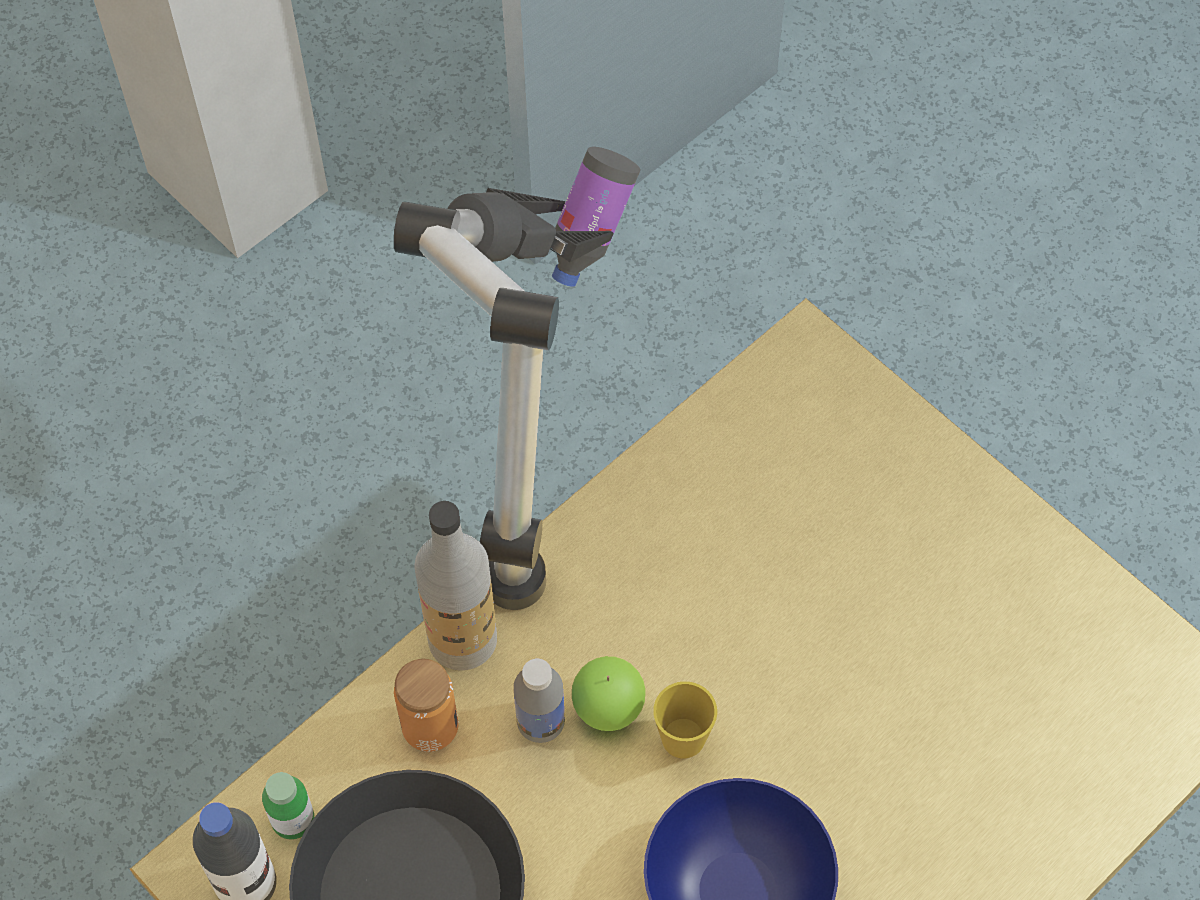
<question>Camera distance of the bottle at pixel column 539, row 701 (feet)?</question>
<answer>~7.6 ft</answer>
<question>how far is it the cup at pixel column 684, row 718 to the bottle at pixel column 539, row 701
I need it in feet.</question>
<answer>~0.6 ft</answer>
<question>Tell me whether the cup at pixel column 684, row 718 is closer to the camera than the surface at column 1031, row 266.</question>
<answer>yes</answer>
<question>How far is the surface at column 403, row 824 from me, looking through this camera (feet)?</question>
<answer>~7.7 ft</answer>
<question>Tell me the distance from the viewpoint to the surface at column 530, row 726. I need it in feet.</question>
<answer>~7.7 ft</answer>
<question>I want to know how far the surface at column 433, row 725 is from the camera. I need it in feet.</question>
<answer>~7.6 ft</answer>
